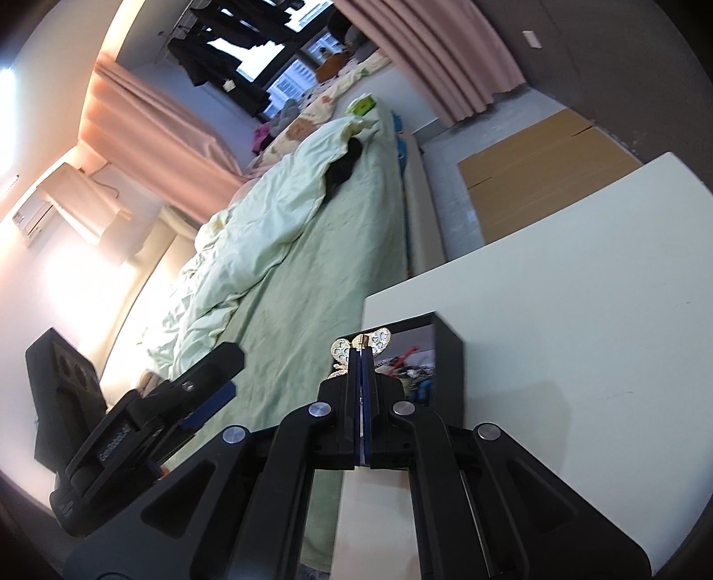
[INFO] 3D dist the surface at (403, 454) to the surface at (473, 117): 178.2cm.
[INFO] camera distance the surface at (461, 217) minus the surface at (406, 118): -43.5cm.
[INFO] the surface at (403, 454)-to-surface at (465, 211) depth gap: 92.0cm.
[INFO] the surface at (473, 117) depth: 132.1cm.
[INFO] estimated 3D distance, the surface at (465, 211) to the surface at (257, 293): 81.1cm.
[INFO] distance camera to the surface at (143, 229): 183.1cm.
